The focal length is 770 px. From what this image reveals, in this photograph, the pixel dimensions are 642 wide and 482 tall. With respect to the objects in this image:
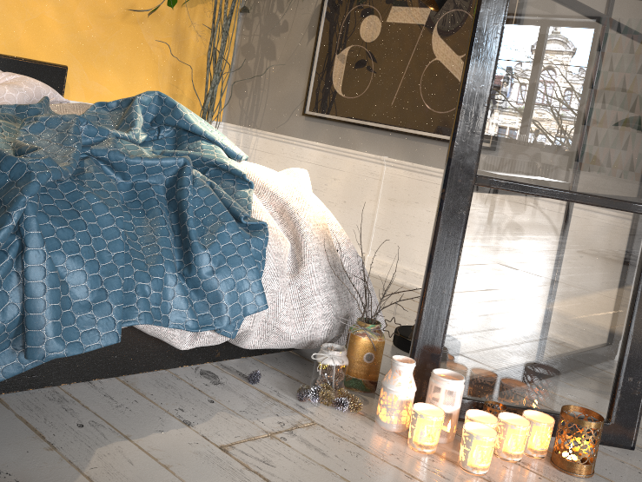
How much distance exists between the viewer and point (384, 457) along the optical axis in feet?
6.07

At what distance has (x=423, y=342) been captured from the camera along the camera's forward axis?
209cm

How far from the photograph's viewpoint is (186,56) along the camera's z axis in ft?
14.7

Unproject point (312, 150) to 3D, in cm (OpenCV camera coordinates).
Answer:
(-5, -51, 427)

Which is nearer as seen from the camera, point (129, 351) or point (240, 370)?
point (129, 351)

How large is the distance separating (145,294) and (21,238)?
1.07ft

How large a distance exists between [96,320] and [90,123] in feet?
1.91

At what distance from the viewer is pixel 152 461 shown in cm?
163

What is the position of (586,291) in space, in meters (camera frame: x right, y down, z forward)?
(0.71, 0.13, 2.08)

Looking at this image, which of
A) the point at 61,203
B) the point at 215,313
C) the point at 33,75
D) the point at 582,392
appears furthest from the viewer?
the point at 33,75

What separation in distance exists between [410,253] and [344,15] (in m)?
1.34

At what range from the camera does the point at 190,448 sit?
1716 millimetres

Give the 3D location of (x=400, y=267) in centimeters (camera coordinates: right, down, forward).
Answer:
(39, 13, 385)

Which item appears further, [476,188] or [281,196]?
[281,196]

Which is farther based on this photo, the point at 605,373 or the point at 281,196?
the point at 281,196

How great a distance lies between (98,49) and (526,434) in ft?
10.2

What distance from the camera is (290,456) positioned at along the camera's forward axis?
5.80 ft

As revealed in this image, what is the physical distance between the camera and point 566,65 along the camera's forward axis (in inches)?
77.8

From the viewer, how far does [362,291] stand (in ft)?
8.35

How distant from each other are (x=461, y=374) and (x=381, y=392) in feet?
0.69

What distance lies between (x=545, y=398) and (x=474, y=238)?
48cm

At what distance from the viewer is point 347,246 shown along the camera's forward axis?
8.35ft

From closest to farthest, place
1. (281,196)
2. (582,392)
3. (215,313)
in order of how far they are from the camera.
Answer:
(215,313) < (582,392) < (281,196)
